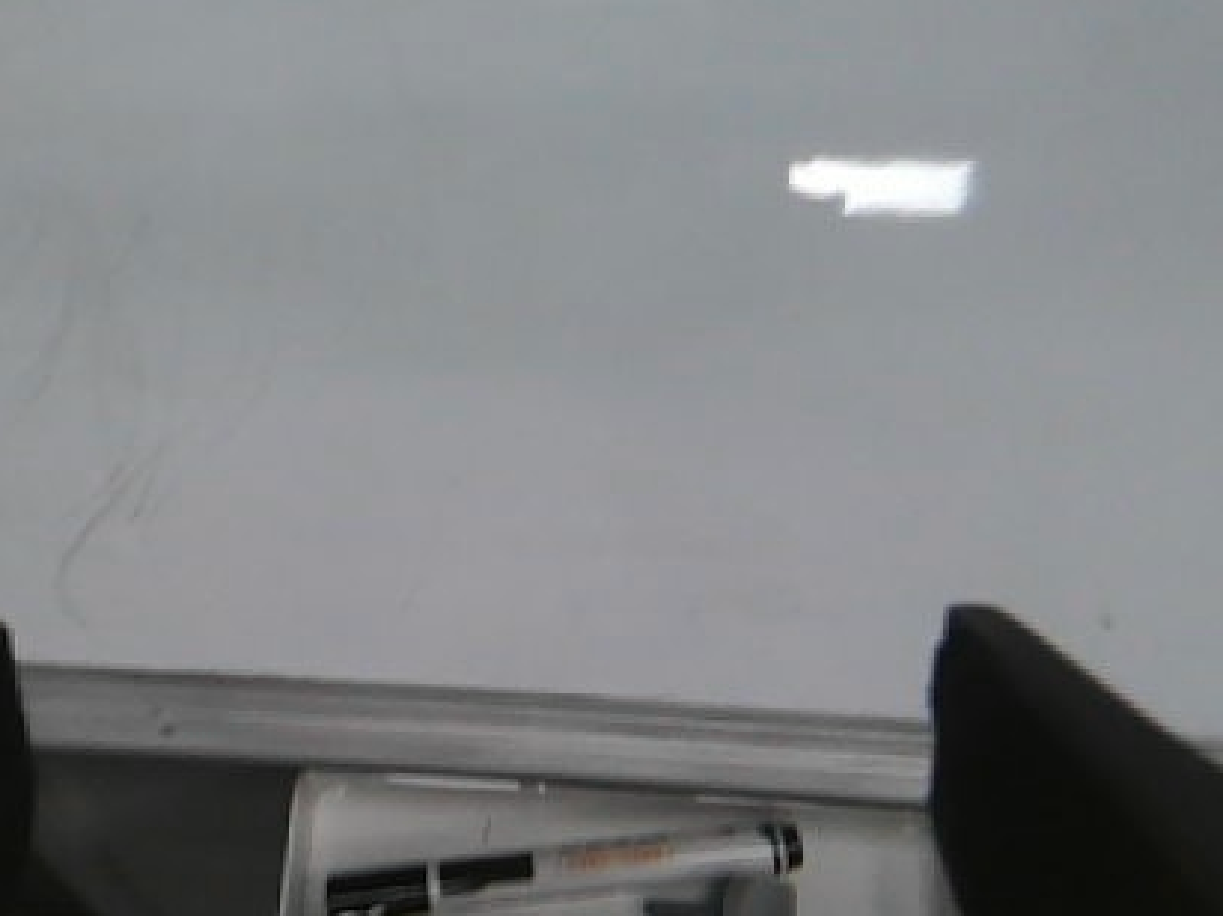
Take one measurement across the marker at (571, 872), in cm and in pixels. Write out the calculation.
Physical size ≈ 14.2 cm
Endpoints: (329, 902), (802, 844)
Size in the image = √((802 − 329)² + (902 − 844)²) = 477 px
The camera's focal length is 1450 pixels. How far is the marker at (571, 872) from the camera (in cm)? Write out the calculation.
Depth = focal length × physical size ÷ size in the image = 1450 × 14.2 ÷ 477 = 43.2 cm
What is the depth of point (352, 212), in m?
0.291
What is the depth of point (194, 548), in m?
0.311
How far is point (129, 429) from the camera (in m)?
0.306
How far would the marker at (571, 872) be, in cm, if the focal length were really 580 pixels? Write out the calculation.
Depth = focal length × physical size ÷ size in the image = 580 × 14.2 ÷ 477 = 17.3 cm
